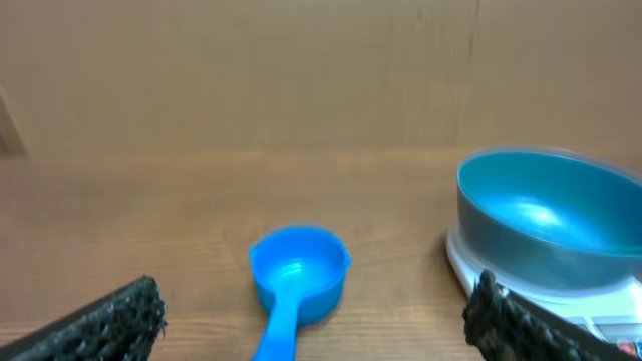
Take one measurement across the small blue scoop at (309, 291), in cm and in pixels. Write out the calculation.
Actual span ≈ 7.2 cm
Opposite edges: (258, 294), (342, 290)
Span in pixels = √((342 − 258)² + (294 − 290)²) = 84 px
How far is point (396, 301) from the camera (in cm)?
31.0
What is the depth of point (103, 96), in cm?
56.5
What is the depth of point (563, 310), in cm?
27.1
